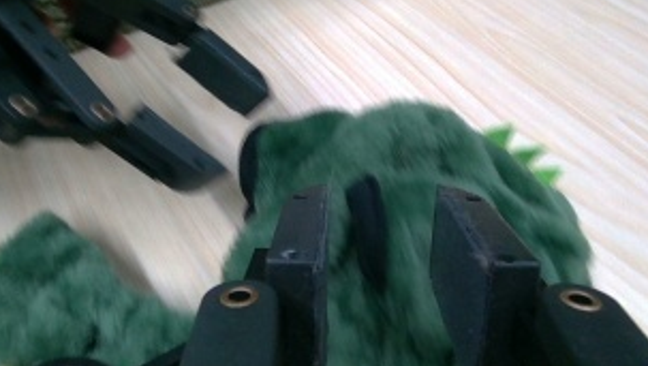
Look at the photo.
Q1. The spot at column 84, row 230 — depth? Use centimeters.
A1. Roughly 22.5 centimeters.

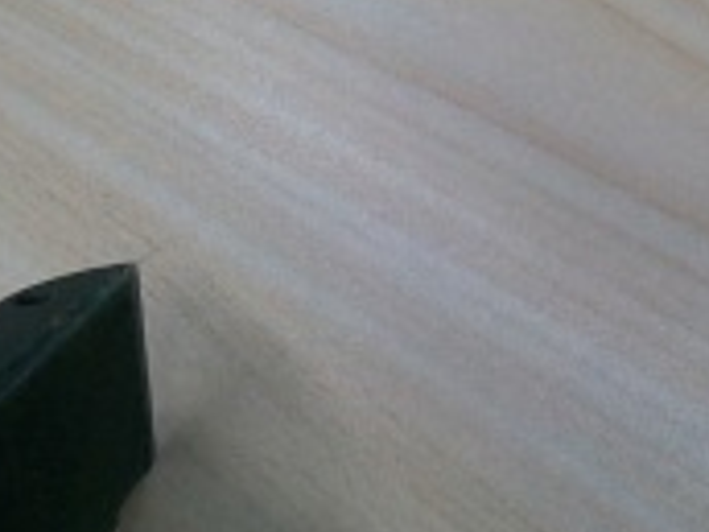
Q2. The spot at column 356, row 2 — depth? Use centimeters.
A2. Roughly 12.8 centimeters.

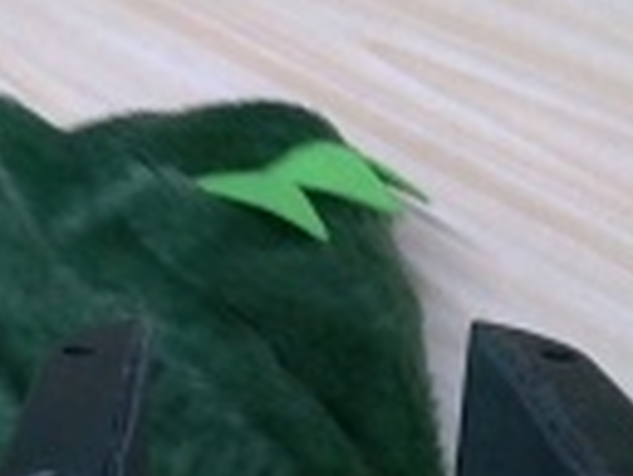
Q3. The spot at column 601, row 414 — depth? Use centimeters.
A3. Roughly 8.5 centimeters.

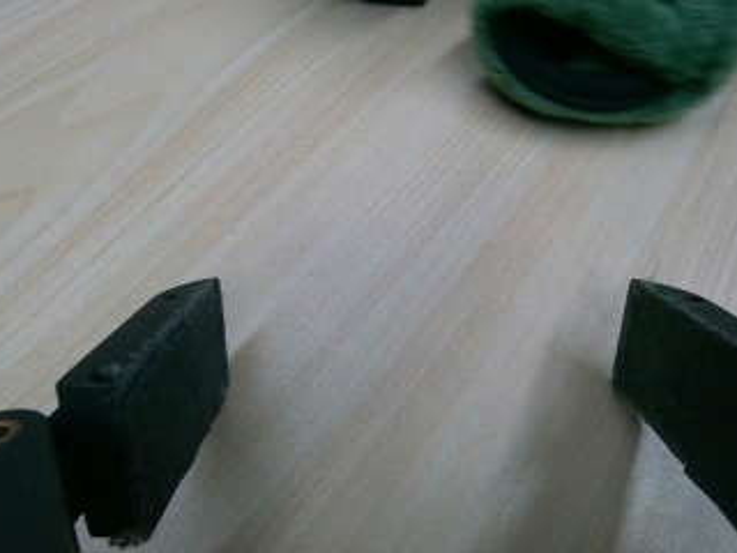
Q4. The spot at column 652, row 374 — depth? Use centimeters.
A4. Roughly 7.9 centimeters.

